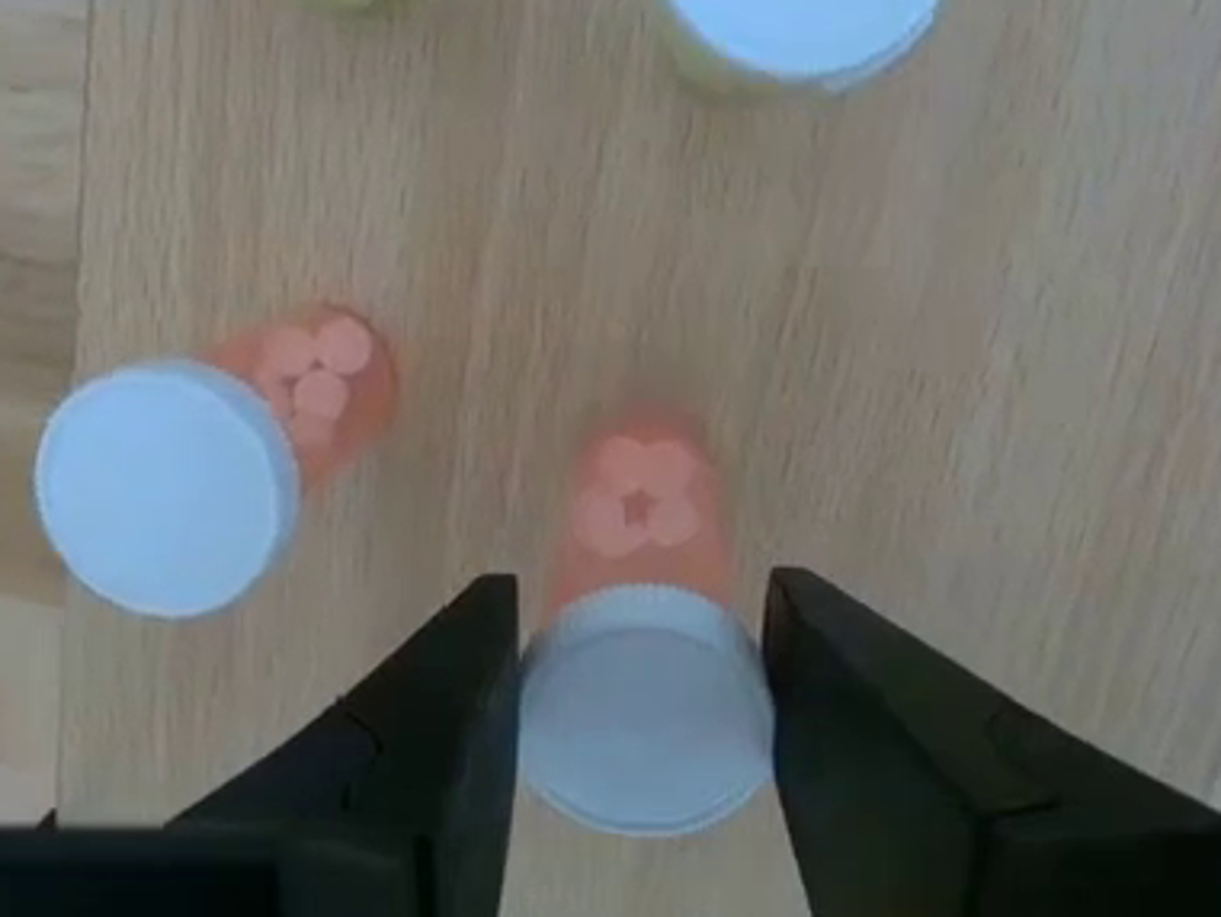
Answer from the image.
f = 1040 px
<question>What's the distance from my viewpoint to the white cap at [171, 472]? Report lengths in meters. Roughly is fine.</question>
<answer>0.10m.</answer>
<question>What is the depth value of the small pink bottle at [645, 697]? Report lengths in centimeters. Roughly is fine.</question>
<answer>10cm.</answer>
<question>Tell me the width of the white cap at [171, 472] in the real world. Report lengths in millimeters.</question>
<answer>27mm.</answer>
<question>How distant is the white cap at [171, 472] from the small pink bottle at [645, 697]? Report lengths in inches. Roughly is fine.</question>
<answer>2in.</answer>
